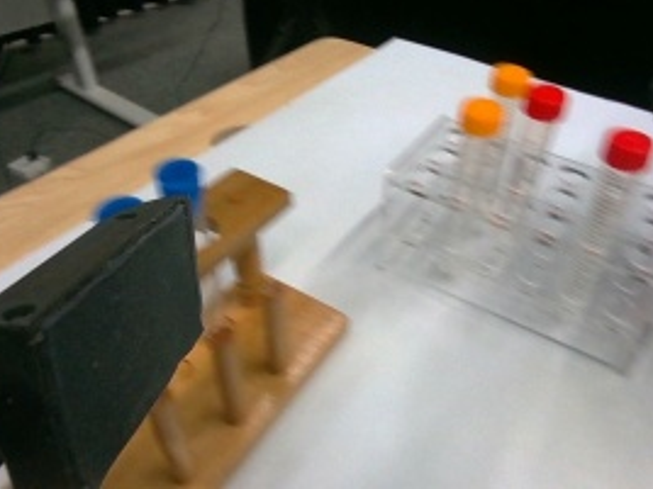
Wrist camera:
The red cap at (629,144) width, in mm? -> Looks like 18mm.
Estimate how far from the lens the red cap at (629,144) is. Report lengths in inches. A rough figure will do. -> Depth: 9in.
